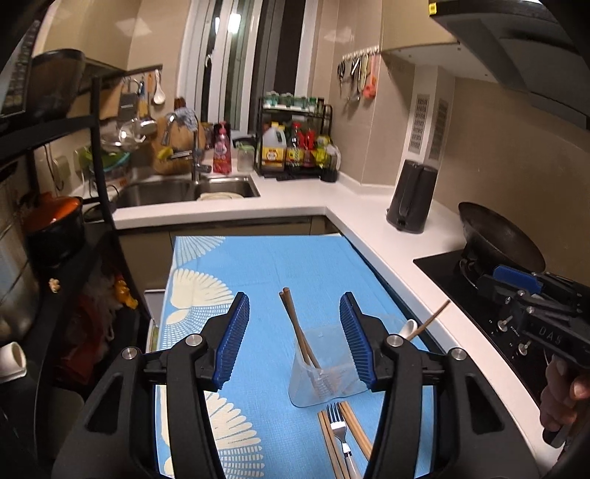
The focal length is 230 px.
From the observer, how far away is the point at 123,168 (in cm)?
87.5

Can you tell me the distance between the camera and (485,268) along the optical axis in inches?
18.30

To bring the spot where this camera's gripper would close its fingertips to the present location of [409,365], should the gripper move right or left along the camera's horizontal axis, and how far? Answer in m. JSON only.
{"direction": "right", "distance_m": 0.038}

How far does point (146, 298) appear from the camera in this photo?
79.4 centimetres

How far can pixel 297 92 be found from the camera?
117.1cm

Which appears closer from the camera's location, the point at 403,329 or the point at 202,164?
the point at 403,329

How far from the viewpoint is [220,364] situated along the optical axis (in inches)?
2.60

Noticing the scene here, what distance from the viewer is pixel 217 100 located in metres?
1.079

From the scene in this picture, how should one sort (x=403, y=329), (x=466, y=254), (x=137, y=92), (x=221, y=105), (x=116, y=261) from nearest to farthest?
1. (x=403, y=329)
2. (x=466, y=254)
3. (x=116, y=261)
4. (x=137, y=92)
5. (x=221, y=105)

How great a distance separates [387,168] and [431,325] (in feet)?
2.637

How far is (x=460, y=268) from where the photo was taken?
0.561 meters

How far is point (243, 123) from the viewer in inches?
47.07

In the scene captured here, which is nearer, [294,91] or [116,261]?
[116,261]

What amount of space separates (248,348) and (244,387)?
80 mm

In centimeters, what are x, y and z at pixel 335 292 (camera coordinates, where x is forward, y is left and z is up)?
(52.1, -9.5, -12.3)

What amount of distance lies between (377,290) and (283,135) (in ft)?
2.946

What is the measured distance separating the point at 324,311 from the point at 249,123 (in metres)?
1.168

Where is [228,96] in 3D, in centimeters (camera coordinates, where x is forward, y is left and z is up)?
(108.8, 39.1, 83.4)

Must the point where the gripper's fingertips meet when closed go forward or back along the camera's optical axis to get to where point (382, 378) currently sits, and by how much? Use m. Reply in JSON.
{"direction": "back", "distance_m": 0.070}

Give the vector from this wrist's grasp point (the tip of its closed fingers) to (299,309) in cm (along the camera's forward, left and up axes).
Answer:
(33.5, -0.8, -11.2)

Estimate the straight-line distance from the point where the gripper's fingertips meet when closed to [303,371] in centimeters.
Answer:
14.1

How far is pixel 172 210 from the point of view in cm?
70.7

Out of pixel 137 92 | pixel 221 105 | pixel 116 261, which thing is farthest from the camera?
pixel 221 105

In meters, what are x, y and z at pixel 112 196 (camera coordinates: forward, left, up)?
(0.763, 0.825, 0.196)

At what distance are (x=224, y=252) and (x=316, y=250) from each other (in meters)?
0.258

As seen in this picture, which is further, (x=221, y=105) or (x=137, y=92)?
(x=221, y=105)

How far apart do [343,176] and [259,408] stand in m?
1.072
